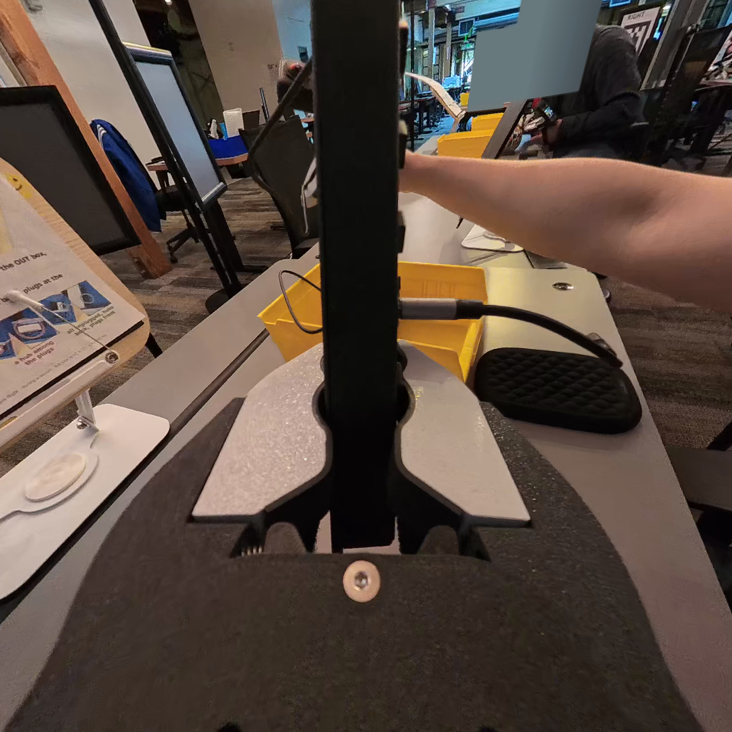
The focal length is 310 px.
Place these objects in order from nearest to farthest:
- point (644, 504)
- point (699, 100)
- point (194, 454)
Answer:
point (194, 454)
point (644, 504)
point (699, 100)

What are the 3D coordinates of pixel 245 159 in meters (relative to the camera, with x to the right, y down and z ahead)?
(-0.797, -1.370, 2.034)

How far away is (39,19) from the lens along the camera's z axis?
123.80 inches

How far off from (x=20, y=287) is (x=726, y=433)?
48.61 inches

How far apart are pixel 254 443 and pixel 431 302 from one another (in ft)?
0.245

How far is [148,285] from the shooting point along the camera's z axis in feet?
8.658

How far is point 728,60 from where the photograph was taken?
308.5 centimetres

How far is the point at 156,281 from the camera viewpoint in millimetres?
2681

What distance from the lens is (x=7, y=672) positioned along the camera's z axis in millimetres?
250

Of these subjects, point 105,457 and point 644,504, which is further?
point 105,457

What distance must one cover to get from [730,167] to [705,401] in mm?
3405

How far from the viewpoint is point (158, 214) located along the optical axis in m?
2.681

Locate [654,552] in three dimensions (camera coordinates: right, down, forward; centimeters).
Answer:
(24.9, 16.1, 26.5)

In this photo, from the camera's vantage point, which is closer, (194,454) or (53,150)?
(194,454)

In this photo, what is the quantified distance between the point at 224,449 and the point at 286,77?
1.297ft

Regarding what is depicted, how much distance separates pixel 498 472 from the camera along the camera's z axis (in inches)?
2.85

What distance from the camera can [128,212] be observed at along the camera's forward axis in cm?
240.2

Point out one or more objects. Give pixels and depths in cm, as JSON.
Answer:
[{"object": "long black hub", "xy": [356, 198], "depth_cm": 7.7}, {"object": "grey table", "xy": [610, 490], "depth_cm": 30.7}, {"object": "grey metal plug", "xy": [427, 309], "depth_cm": 11.0}, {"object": "white stand", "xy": [114, 444], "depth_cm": 41.6}, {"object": "yellow bin", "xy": [439, 336], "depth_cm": 52.1}]
